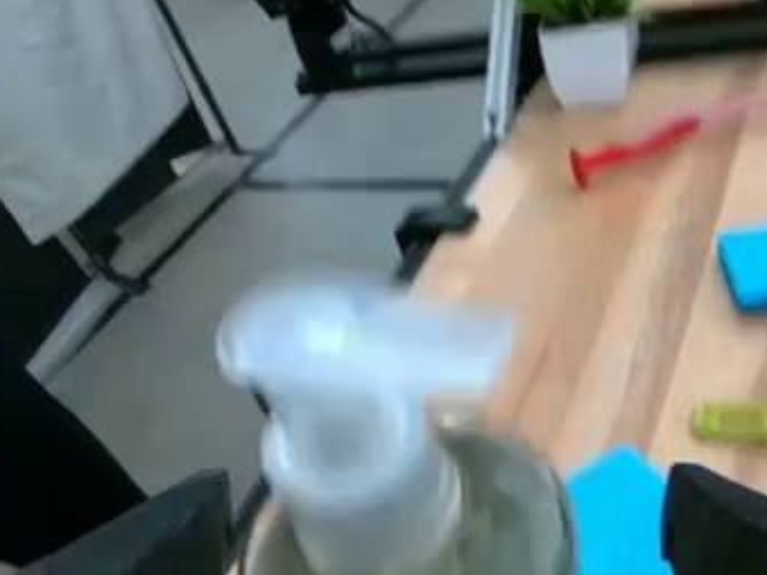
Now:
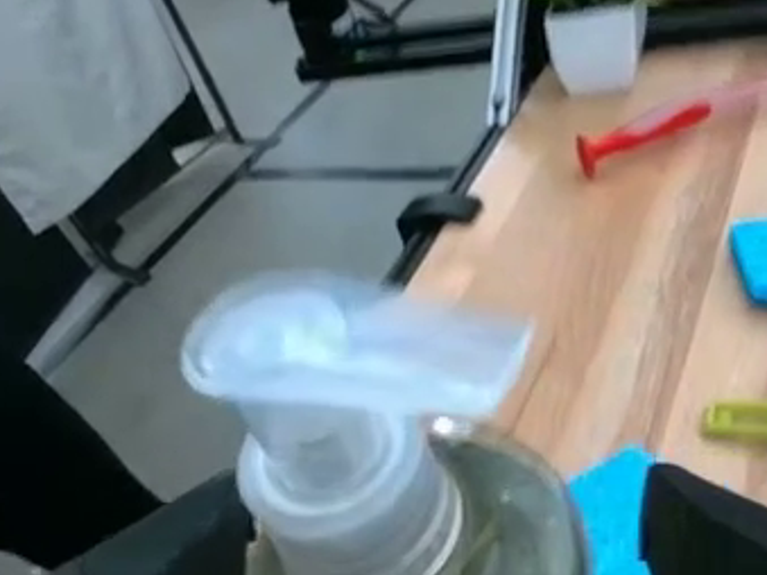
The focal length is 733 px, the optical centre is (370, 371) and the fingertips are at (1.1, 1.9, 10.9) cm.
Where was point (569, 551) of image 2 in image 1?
[555, 533]
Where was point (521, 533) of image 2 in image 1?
[512, 515]
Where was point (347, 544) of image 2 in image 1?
[359, 519]
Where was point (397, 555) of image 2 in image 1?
[402, 532]
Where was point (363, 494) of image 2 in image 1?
[373, 474]
